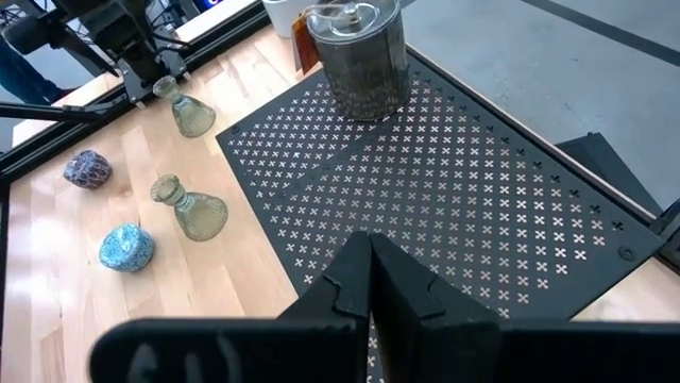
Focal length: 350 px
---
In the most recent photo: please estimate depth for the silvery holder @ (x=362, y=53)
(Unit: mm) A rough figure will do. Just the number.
260
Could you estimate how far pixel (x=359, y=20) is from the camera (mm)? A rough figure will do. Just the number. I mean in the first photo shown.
269
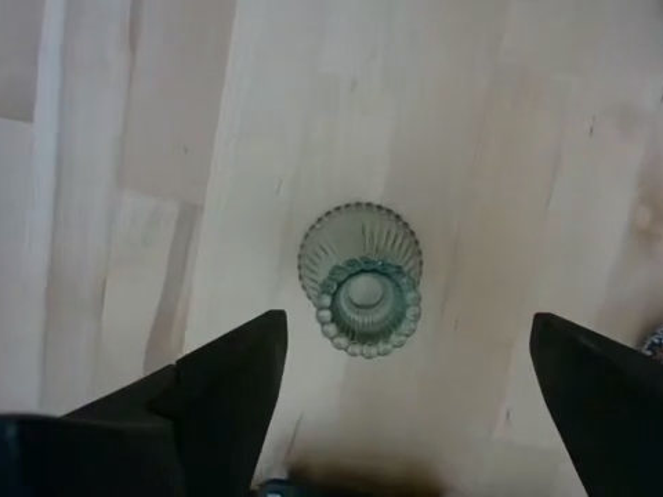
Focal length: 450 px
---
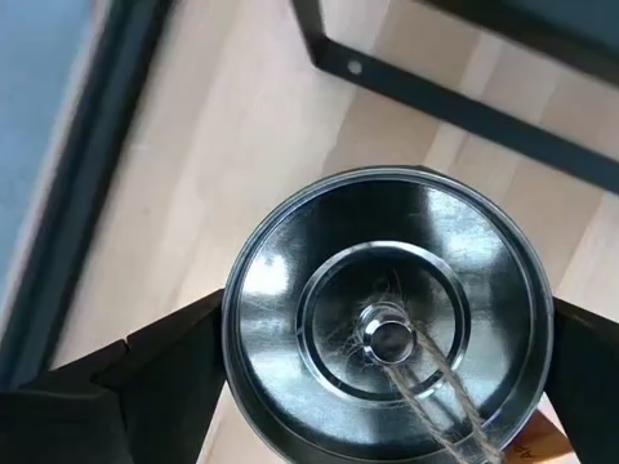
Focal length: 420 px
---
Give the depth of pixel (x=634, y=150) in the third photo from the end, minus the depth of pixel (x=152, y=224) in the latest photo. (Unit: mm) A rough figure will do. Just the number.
977
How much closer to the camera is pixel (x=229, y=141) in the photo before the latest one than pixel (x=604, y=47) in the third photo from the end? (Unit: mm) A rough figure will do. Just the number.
1224
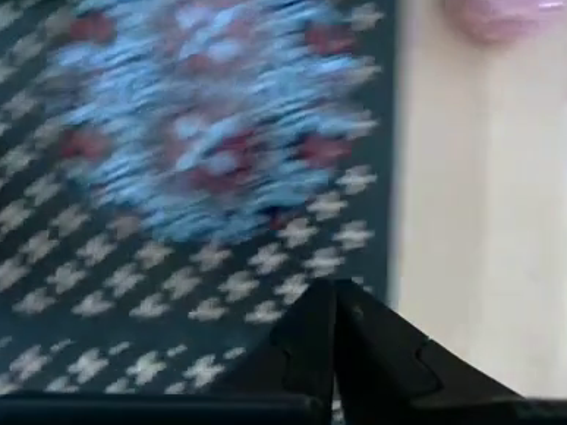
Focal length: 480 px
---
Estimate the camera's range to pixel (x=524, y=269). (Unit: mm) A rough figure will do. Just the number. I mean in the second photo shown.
248
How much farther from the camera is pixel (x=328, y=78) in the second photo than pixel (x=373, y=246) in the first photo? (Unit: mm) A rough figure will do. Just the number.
144
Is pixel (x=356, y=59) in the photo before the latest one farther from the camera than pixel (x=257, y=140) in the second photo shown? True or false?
False
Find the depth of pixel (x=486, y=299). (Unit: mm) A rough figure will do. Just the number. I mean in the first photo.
224
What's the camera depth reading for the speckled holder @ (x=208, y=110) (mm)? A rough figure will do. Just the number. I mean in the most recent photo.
137
